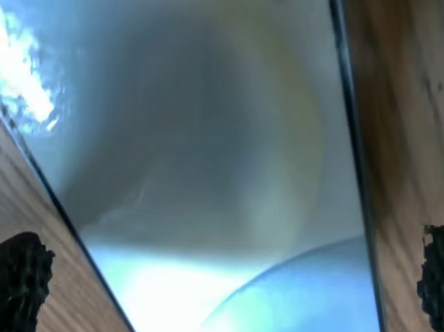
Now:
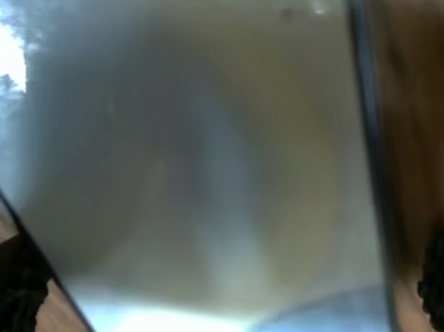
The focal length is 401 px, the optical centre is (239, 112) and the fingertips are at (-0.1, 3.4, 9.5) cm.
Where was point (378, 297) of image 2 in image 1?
[360, 249]
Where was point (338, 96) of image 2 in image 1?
[321, 66]
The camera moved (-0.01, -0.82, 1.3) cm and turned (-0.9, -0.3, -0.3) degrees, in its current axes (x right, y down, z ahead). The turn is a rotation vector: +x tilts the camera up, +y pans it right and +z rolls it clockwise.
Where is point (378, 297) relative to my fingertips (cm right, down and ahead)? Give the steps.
Same point in image 1: (360, 249)
Lens distortion: small
With the camera's turn undone = (360, 249) rotated by (0.9, 0.3, 0.3) degrees = (361, 243)
Disparity in y = 243 - 297 = -54 px
Pixels from centre = 243 - 112 = 131 px
Depth = (focal length * move down - pixels from centre * move ahead) / disparity = (401 * (-0.82) - 131 * 1.3) / (-54) = (-328.82 - 170.3) / (-54) = -499.12 / (-54) = 9.2 cm
Right of the camera = (x - centre x) * depth / focal length = (378 - 239) * 9.2 / 401 = 3.2 cm
Down from the camera = (y - centre y) * depth / focal length = (297 - 112) * 9.2 / 401 = 4.2 cm
Offset = (right, down, depth) - fingertips = (3.2, 4.2, 9.2) - (-0.1, 3.4, 9.5) = (3.3, 0.8, -0.3) cm
Between the fingers? maybe
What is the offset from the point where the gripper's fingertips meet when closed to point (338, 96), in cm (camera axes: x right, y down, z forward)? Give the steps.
Same point in image 1: (321, 66)
Lens distortion: small
With the camera's turn undone = (321, 66) rotated by (0.9, 0.3, 0.3) degrees = (324, 60)
Disparity in y = 60 - 96 = -36 px
Pixels from centre = 60 - 112 = -52 px
Depth = (focal length * move down - pixels from centre * move ahead) / disparity = (401 * (-0.82) - (-52) * 1.3) / (-36) = (-328.82 - (-67.6)) / (-36) = -261.22 / (-36) = 7.3 cm
Right of the camera = (x - centre x) * depth / focal length = (338 - 239) * 7.3 / 401 = 1.8 cm
Down from the camera = (y - centre y) * depth / focal length = (96 - 112) * 7.3 / 401 = -0.3 cm
Offset = (right, down, depth) - fingertips = (1.8, -0.3, 7.3) - (-0.1, 3.4, 9.5) = (1.9, -3.7, -2.2) cm
Between the fingers? no
